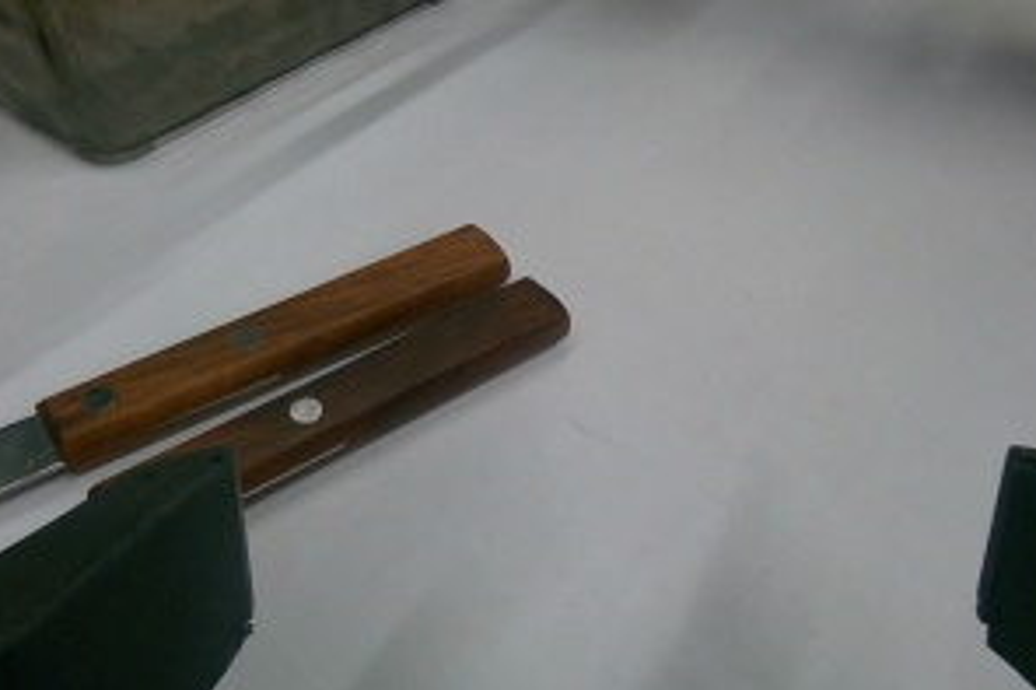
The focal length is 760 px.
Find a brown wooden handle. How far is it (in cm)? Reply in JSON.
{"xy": [106, 415], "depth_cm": 13.3}
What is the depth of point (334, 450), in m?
0.14
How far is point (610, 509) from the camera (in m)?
0.15
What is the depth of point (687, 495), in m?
0.15
